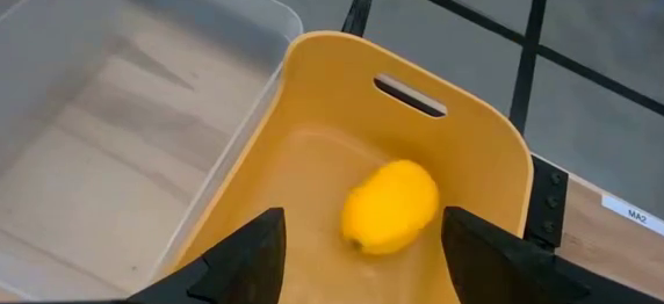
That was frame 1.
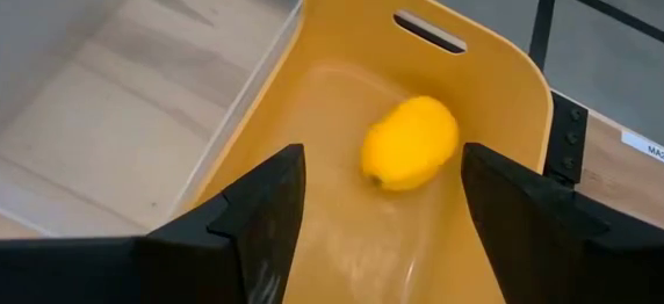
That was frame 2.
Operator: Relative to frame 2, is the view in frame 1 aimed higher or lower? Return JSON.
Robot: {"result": "higher"}
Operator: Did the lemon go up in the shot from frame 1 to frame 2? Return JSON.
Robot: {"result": "yes"}
